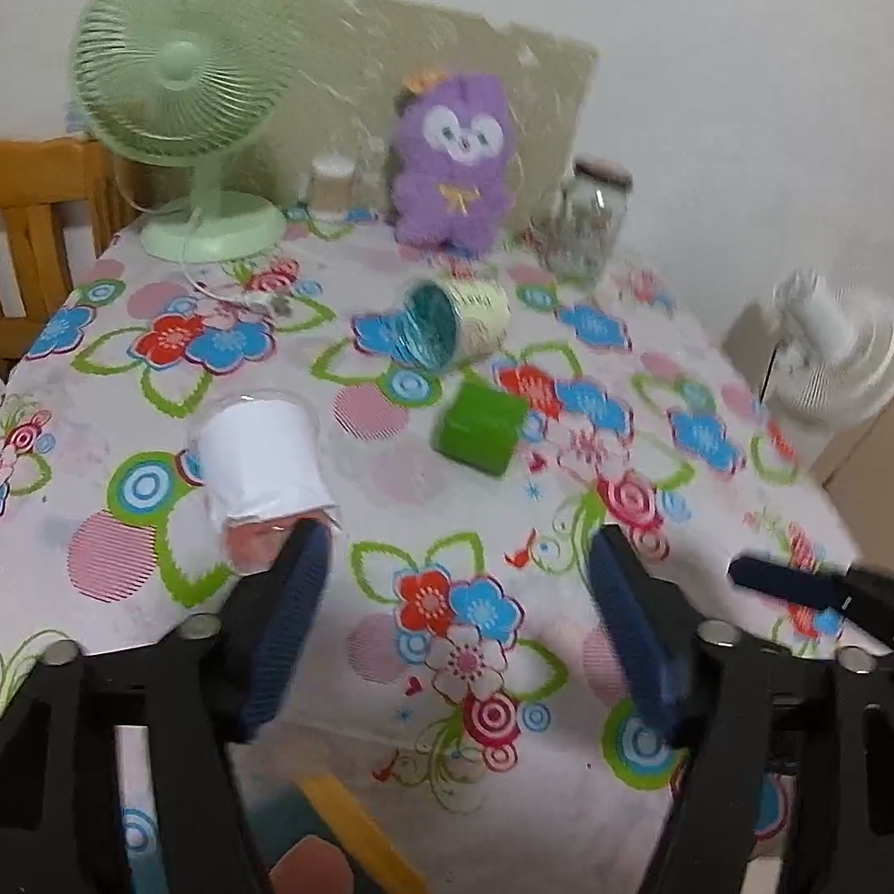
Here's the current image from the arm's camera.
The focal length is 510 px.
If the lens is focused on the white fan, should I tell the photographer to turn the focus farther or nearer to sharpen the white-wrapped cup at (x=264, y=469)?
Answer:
nearer
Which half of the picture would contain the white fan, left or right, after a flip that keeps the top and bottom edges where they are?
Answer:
left
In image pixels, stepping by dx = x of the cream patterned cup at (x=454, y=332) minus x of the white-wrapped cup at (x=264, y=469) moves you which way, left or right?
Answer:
right
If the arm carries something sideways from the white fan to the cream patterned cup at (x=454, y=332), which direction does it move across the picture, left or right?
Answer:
left
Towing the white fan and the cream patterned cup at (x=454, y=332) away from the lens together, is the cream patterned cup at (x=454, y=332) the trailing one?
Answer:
yes
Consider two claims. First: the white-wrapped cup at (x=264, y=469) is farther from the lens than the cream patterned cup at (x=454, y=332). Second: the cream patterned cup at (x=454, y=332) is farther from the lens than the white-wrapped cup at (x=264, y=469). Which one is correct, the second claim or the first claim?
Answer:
the second claim
